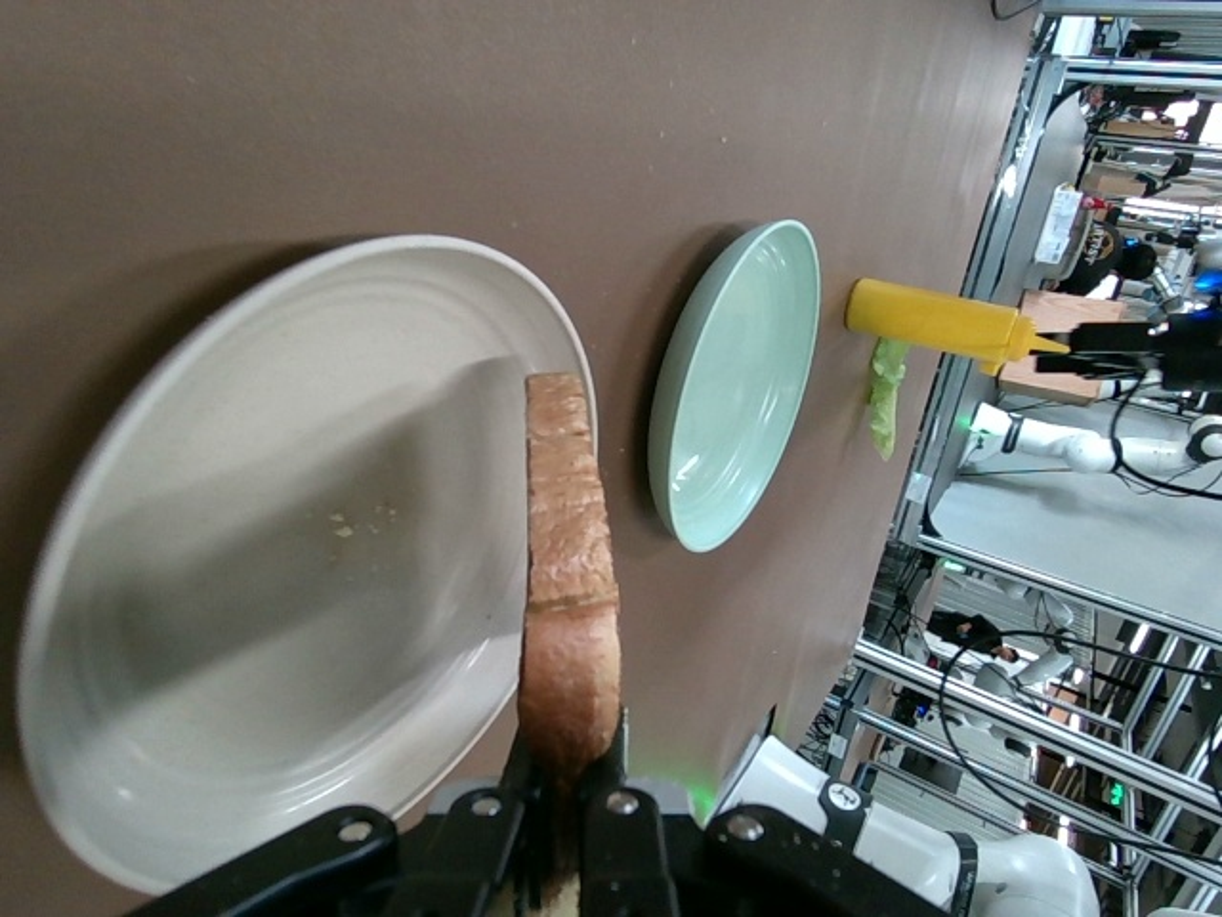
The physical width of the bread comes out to 1.7 cm.
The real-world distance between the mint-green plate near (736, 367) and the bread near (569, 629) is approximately 34.0 cm.
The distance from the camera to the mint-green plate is 45.7 cm.
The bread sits 14.1 cm from the camera.
